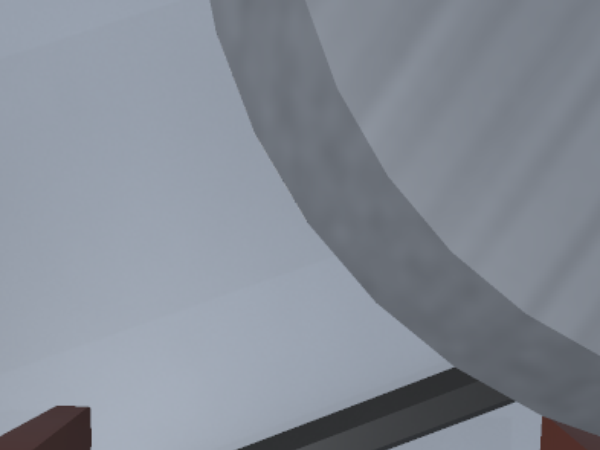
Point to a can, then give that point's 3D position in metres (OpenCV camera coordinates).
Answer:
(551,135), at (0.010, -0.003, 0.034)

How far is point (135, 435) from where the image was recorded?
0.578 ft

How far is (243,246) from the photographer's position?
6.72 inches

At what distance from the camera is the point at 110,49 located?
0.168 meters

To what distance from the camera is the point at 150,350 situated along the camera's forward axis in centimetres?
17.4

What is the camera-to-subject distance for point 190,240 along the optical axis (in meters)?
0.171

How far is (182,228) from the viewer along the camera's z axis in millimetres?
171

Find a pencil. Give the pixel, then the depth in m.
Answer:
[316, 447], 0.164 m

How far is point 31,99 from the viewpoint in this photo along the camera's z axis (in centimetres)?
17.0

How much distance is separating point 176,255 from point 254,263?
0.050 ft

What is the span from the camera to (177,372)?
0.572 ft

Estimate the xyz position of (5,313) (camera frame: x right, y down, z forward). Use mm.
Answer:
(-58, 18, 174)

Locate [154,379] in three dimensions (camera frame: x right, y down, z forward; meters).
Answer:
(-0.029, 0.031, 0.175)

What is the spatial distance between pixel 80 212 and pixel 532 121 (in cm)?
14.7
